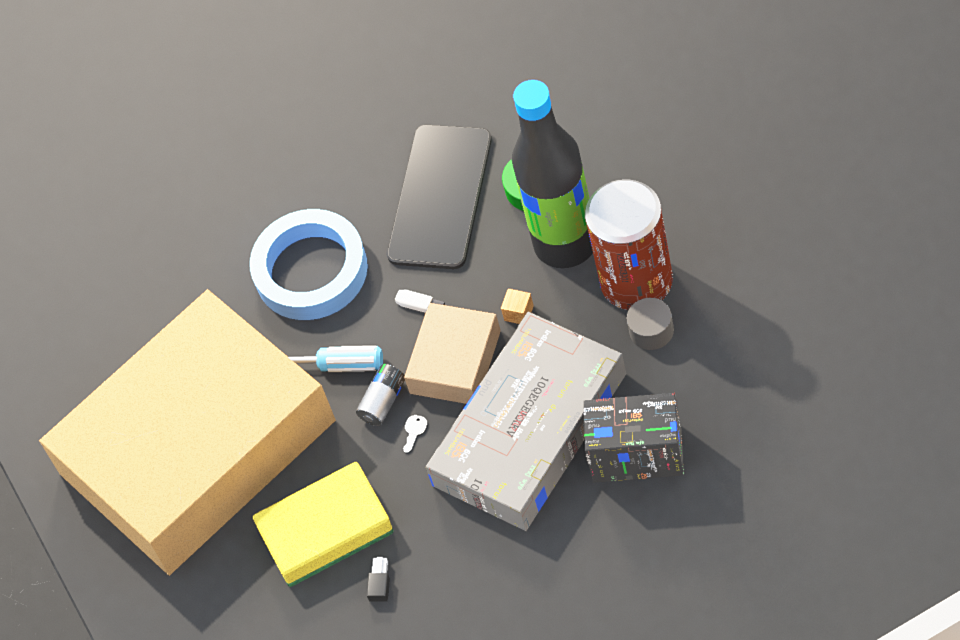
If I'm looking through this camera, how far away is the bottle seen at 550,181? It's about 7.7 ft away.
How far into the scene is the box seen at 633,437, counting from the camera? It's about 7.5 ft away.
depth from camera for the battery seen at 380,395 It's about 7.8 ft away.
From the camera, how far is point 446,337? I'd say 7.9 ft.
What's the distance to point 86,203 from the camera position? I'd say 8.5 ft.
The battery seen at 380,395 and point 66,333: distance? Estimated: 1.1 ft.
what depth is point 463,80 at It's about 8.5 ft away.
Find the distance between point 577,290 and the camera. About 8.0 ft from the camera.
